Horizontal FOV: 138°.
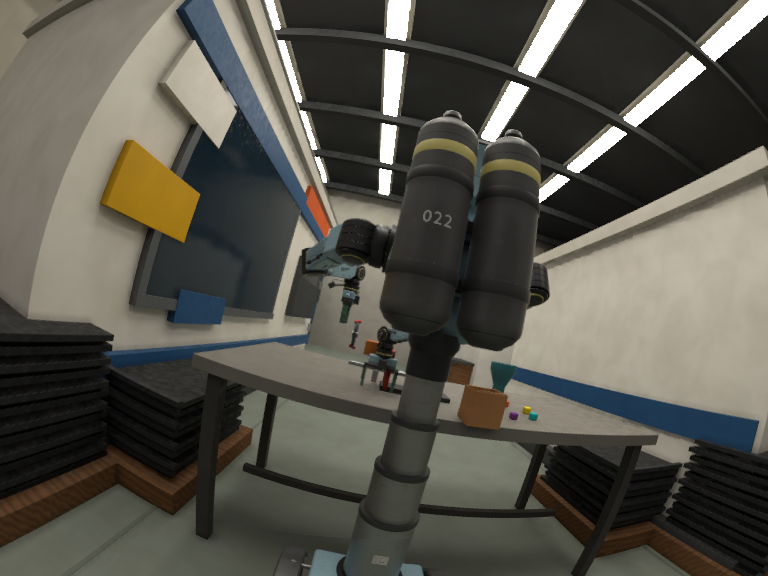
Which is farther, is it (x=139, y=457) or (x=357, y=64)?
(x=357, y=64)

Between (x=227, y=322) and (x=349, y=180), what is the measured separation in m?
8.814

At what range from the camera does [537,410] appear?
141.1 centimetres

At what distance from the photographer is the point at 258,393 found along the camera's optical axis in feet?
11.150

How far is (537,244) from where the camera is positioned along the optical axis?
1127.7cm

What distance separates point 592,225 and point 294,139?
9227mm

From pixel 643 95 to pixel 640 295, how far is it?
406.2 centimetres

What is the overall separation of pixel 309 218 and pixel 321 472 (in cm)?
339.6

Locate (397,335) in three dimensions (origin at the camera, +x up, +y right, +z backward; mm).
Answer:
(-178, 50, -1186)

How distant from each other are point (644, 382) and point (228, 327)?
3.618m

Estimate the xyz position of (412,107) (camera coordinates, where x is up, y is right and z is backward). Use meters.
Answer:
(3.832, 0.605, -6.035)

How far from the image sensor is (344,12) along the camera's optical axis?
3.753m

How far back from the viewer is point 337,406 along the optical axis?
972 mm

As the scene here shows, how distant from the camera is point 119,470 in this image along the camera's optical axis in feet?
3.213

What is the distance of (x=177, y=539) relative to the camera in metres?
0.838

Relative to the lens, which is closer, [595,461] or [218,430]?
[218,430]

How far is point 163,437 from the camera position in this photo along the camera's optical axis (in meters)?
1.111

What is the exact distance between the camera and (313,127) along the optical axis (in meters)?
7.400

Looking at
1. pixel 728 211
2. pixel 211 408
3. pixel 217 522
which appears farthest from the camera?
pixel 728 211

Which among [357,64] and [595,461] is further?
[357,64]

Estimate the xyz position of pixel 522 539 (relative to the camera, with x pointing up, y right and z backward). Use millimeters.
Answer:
(-1506, 830, -1371)

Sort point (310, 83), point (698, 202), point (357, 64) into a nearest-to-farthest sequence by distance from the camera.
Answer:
1. point (698, 202)
2. point (357, 64)
3. point (310, 83)

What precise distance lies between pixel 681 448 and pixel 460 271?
2.224 m
